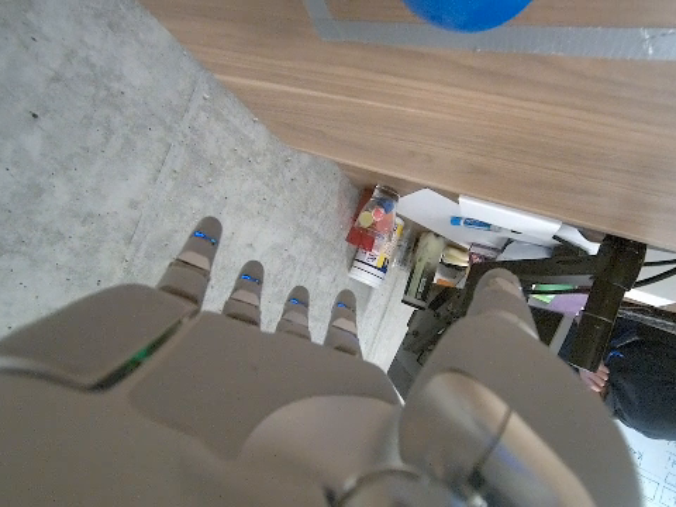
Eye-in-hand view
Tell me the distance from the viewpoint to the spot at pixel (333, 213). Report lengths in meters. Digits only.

0.784

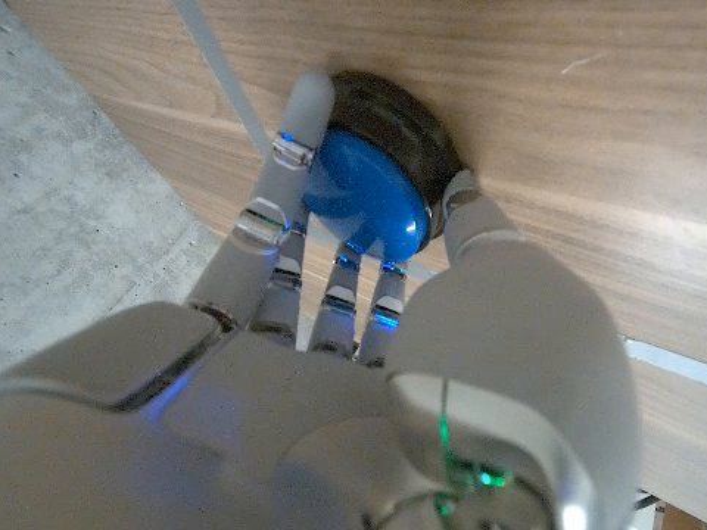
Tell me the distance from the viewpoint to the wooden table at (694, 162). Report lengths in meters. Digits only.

0.090

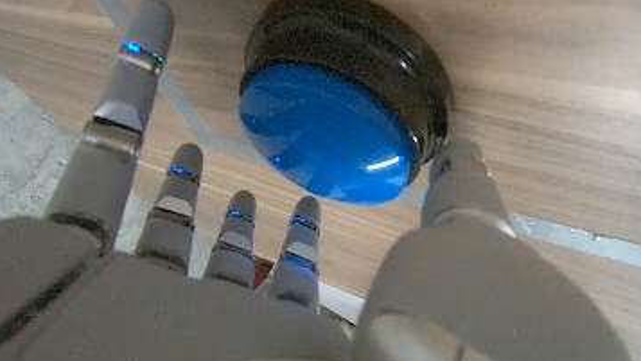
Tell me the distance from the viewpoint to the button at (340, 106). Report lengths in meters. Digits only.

0.129

